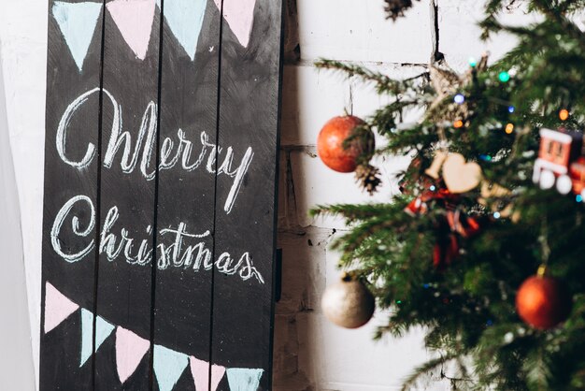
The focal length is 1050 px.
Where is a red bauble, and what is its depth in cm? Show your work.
Position in the image: (335, 144)
Endpoints: (338, 171), (340, 117)
Span in the image = √((340 − 338)² + (171 − 117)²) = 54 px
Real span ≈ 6.8 cm
Depth = focal length × real span ÷ span in the image = 1050 × 6.8 ÷ 54 = 132.2 cm
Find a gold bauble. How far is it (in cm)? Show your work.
Position in the image: (348, 303)
Endpoints: (323, 294), (373, 312)
Span in the image = √((373 − 323)² + (312 − 294)²) = 53 px
Real span ≈ 6.5 cm
Depth = focal length × real span ÷ span in the image = 1050 × 6.5 ÷ 53 = 128.8 cm
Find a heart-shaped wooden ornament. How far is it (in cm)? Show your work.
Position in the image: (461, 174)
Endpoints: (445, 160), (477, 186)
Span in the image = √((477 − 445)² + (186 − 160)²) = 41 px
Real span ≈ 4.9 cm
Depth = focal length × real span ÷ span in the image = 1050 × 4.9 ÷ 41 = 125.5 cm
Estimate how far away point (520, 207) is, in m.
1.193
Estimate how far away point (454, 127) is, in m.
1.307
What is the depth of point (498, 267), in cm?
127.4
